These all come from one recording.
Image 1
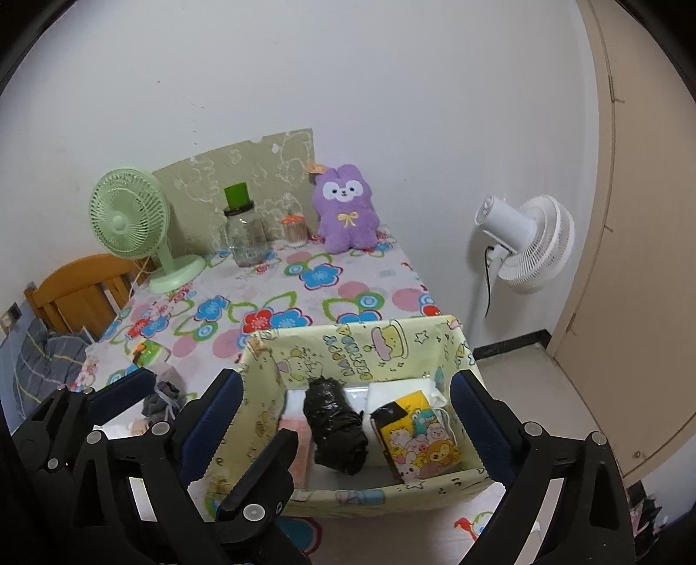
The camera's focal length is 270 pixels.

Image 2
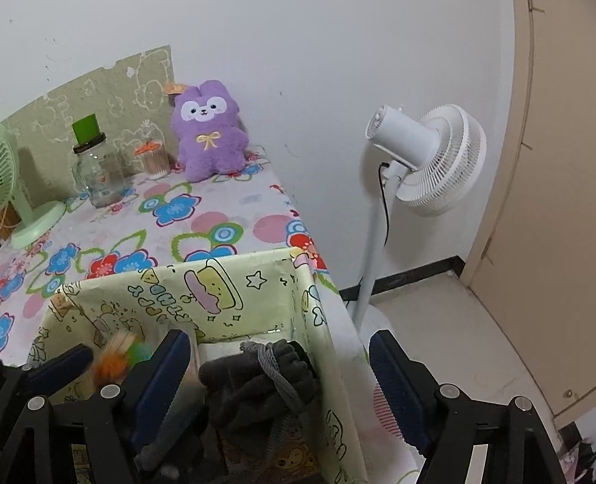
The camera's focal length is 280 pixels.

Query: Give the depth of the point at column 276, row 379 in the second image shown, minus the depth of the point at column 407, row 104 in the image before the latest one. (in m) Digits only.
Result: -0.417
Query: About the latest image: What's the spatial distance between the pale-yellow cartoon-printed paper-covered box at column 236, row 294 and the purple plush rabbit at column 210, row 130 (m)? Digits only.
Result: 0.396
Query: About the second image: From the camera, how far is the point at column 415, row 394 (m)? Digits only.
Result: 0.072
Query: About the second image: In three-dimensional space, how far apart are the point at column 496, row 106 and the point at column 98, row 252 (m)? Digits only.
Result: 1.201
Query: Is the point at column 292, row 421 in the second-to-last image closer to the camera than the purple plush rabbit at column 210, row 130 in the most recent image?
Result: yes
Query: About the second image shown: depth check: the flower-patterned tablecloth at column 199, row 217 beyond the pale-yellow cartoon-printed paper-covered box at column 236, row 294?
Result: yes
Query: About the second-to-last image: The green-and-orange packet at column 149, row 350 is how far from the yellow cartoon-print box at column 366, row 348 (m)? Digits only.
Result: 0.354
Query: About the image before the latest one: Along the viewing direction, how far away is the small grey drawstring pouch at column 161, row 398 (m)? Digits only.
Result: 0.261
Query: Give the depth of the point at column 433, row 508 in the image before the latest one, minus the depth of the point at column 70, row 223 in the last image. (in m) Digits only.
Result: -0.272
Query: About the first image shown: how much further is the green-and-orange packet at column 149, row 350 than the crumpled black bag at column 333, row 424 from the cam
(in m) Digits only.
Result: 0.127
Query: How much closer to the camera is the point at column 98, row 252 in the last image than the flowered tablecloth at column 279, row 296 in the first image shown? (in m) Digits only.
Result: 0.122
